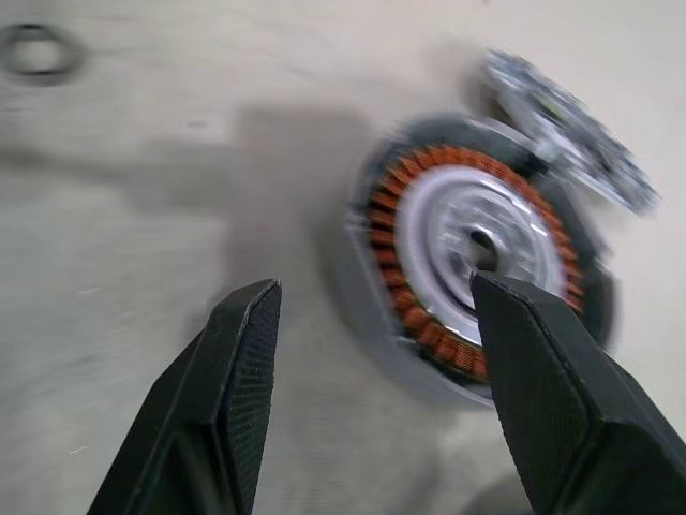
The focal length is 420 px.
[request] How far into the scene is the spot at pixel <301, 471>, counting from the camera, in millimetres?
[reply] 107mm
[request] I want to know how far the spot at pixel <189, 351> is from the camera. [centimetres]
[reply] 7.1cm
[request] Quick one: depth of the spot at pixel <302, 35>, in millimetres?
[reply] 154mm
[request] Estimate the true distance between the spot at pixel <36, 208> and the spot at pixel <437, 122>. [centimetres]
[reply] 11.5cm
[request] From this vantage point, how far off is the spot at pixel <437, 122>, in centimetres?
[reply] 13.4cm
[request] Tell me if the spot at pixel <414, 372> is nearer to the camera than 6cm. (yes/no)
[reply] no
